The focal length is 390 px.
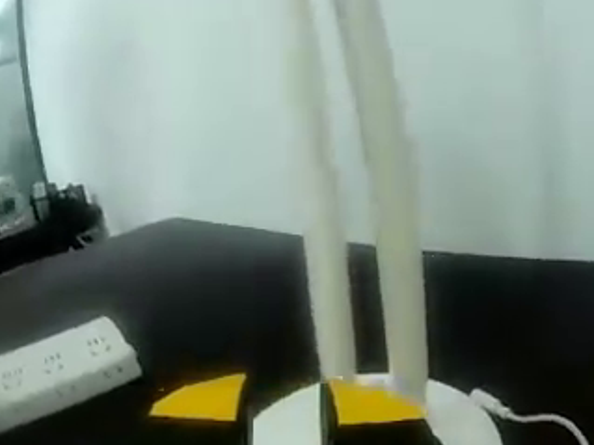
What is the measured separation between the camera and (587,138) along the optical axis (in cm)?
30.5

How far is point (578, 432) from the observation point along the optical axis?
15.1 cm

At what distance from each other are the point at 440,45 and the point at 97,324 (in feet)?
1.481

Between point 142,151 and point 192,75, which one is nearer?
point 192,75

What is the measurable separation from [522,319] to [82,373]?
1.145 feet

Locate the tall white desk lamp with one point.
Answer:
[378, 105]

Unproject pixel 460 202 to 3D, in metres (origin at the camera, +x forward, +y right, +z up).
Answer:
(0.431, 0.191, 0.022)

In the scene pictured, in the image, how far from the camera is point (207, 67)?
2.232 ft

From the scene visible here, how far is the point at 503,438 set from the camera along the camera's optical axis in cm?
17.0

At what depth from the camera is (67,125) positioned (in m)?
1.526

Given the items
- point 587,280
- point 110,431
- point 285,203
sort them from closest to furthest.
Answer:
point 110,431 → point 587,280 → point 285,203

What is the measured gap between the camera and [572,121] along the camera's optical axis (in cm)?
31.1

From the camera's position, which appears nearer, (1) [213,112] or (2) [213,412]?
(2) [213,412]

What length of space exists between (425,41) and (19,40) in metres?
2.812

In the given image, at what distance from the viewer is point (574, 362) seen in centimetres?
20.5

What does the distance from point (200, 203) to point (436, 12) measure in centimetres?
63.3

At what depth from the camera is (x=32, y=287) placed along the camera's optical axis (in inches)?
22.22

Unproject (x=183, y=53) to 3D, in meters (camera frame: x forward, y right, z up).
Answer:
(0.723, -0.230, 0.342)
